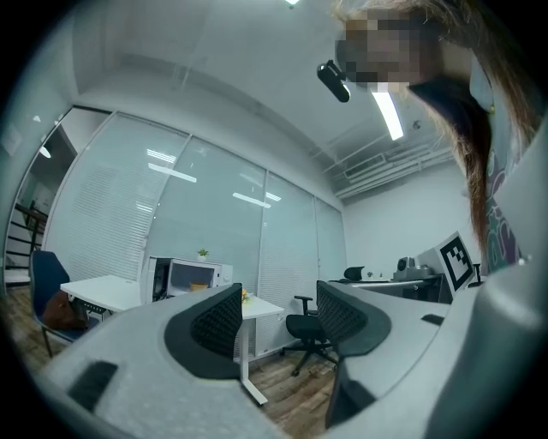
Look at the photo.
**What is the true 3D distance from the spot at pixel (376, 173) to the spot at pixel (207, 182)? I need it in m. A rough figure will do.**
3.0

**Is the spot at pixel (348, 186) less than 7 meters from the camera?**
yep

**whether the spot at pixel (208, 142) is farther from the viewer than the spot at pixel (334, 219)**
nope

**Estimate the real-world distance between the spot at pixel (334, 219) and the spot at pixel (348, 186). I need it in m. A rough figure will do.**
0.9

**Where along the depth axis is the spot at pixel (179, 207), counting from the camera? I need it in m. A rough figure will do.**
1.0

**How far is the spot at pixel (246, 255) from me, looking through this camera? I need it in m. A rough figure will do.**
1.3

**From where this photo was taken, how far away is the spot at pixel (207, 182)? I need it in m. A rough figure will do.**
1.2

